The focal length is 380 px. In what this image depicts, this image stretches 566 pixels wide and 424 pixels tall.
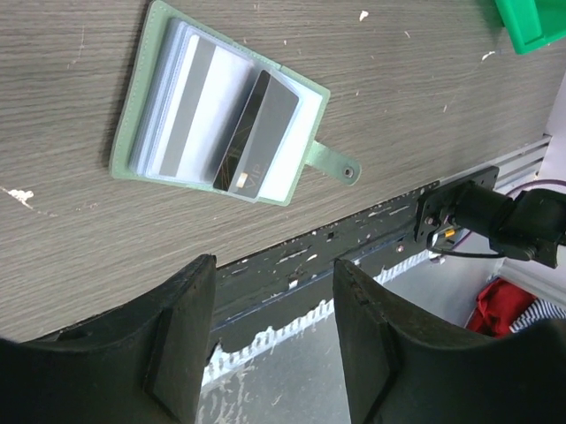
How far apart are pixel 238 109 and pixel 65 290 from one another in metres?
0.164

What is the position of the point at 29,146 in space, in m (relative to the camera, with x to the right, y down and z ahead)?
(-0.135, -0.035, 0.201)

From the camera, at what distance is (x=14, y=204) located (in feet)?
0.680

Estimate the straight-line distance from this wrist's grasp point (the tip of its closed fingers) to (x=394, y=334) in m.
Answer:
0.082

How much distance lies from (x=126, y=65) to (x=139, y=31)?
2.0 cm

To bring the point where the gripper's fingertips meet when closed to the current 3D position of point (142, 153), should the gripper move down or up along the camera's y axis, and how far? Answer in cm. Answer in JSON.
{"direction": "up", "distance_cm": 5.4}

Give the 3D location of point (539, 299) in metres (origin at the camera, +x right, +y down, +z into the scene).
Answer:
(0.527, 0.179, 0.781)

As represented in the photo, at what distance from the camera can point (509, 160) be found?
63.0 centimetres

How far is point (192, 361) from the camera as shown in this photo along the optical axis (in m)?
0.105

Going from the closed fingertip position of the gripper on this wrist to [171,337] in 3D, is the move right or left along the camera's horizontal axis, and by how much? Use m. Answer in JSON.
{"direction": "left", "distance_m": 0.021}

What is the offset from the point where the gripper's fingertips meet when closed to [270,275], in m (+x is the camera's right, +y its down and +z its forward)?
(-0.008, 0.042, 0.217)

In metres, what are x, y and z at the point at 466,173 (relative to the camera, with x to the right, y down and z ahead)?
(0.263, -0.055, 0.548)

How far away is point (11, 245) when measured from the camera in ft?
0.703

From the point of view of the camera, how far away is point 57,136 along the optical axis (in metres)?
0.207

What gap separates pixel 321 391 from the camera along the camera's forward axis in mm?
529

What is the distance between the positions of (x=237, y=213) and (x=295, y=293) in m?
0.132

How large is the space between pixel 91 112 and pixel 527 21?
17.04 inches

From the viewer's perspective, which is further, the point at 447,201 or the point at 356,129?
the point at 447,201

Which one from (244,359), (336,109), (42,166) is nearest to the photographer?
(42,166)

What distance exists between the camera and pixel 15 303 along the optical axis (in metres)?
0.228

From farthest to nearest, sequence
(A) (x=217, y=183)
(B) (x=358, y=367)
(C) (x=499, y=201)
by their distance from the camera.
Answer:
(C) (x=499, y=201)
(A) (x=217, y=183)
(B) (x=358, y=367)

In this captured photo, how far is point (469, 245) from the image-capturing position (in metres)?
0.641

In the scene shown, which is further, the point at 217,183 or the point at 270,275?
the point at 270,275

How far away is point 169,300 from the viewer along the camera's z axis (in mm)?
95

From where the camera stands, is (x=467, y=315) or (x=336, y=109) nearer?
(x=336, y=109)

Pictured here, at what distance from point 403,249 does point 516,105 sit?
281 mm

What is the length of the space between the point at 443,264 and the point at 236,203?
440mm
